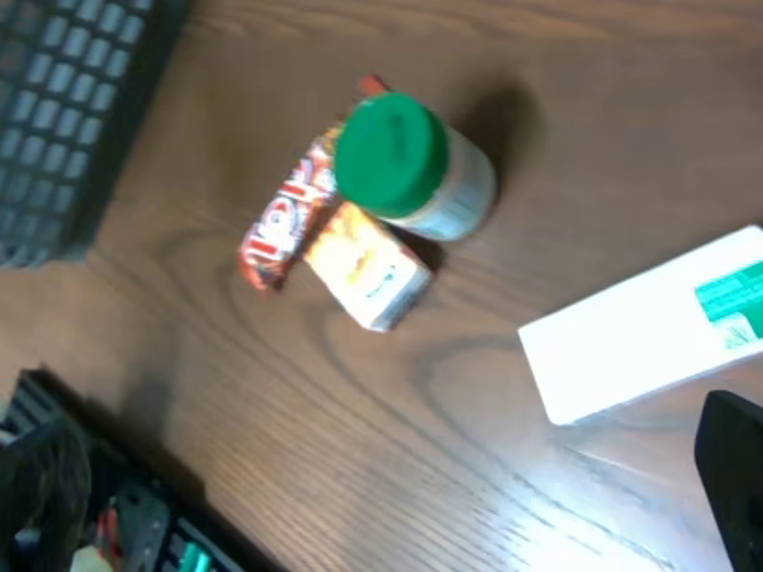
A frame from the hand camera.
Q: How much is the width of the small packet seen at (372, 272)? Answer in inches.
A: 2.1 inches
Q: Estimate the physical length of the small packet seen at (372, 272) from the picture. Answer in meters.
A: 0.077 meters
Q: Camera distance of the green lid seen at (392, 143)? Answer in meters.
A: 0.318 meters
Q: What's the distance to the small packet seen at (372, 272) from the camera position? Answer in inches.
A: 14.9 inches
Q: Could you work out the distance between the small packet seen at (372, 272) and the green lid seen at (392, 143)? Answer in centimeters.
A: 9.3 centimeters
